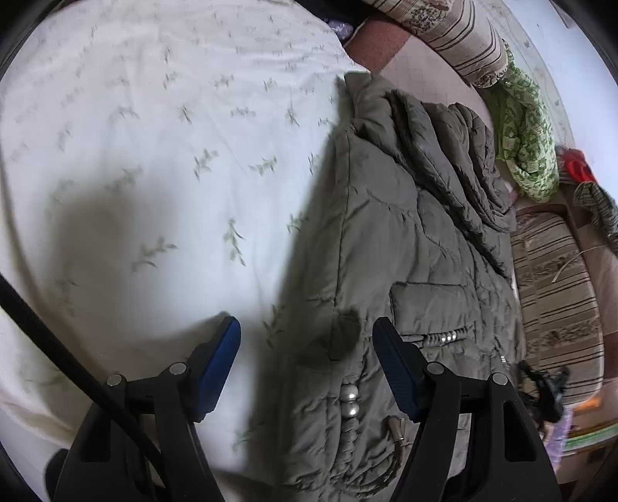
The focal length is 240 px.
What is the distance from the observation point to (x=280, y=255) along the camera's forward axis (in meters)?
0.149

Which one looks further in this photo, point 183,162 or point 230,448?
point 183,162

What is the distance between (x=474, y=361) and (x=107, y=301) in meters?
0.284

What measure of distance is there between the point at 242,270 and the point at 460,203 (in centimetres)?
27.6

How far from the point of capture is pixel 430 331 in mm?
166

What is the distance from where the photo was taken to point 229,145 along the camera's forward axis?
15.0 centimetres

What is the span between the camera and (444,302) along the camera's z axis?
0.595ft

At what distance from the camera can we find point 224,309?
0.117 metres

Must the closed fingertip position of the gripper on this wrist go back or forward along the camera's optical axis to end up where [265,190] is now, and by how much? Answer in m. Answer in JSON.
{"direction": "forward", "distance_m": 0.026}

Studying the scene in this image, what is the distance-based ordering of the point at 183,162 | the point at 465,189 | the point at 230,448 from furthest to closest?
the point at 465,189 > the point at 183,162 > the point at 230,448

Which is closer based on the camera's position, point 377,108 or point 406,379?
point 406,379

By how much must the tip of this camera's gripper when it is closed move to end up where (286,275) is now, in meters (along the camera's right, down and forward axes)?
(-0.013, -0.025, 0.016)

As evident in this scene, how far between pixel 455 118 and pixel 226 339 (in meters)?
0.390

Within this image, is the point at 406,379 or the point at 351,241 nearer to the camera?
the point at 406,379

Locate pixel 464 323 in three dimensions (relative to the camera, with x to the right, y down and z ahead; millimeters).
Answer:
(154, 63, 190)

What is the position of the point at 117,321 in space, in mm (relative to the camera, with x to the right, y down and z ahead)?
(-89, 29, 83)

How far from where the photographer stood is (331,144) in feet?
0.738

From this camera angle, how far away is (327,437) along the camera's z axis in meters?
0.092

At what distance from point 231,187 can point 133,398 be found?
0.127 meters

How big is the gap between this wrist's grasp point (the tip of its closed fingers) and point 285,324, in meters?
0.014

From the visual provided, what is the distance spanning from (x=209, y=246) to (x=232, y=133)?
9.3 centimetres

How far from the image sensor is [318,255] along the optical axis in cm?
14.2

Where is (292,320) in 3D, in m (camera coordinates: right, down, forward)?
(-0.009, 0.037, 0.138)

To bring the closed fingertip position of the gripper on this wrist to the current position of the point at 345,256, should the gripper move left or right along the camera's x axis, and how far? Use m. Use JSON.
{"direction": "right", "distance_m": 0.023}

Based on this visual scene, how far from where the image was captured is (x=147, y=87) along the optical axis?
0.399ft

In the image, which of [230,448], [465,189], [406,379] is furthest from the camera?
[465,189]

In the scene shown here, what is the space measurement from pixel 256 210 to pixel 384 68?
568 mm
